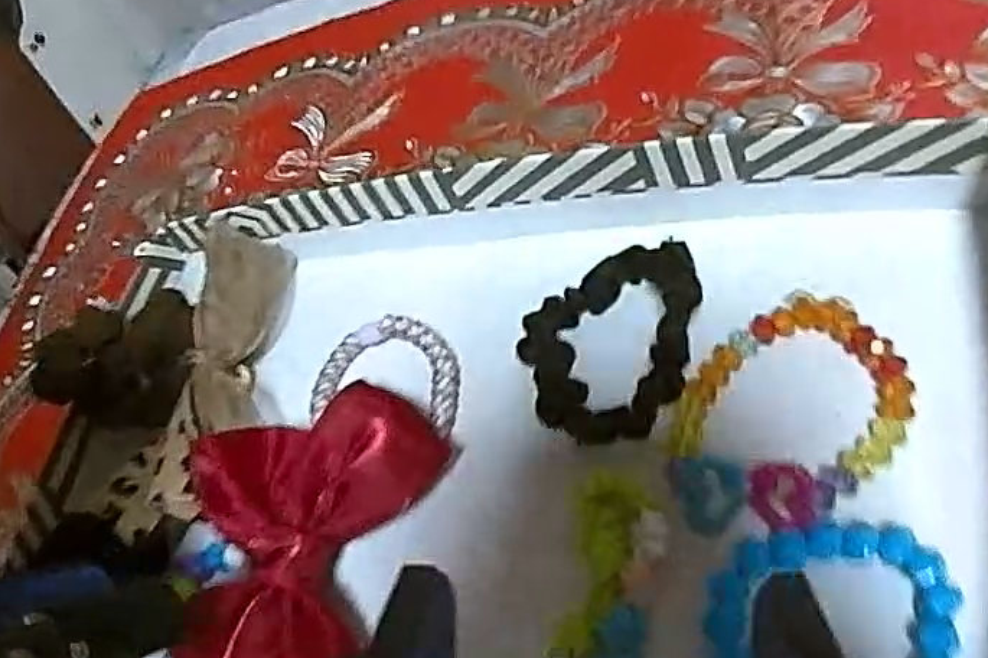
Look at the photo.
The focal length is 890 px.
(1) Which has less clearance from the photo's top edge, the black scrunchie or the bow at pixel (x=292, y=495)?
Solution: the black scrunchie
(2) In the camera image, which one lacks the other on its left side: the black scrunchie or the bow?
Solution: the bow
(3) If the bow and the black scrunchie swapped places, which one would move rightward in the picture, the bow or the black scrunchie?
Solution: the bow
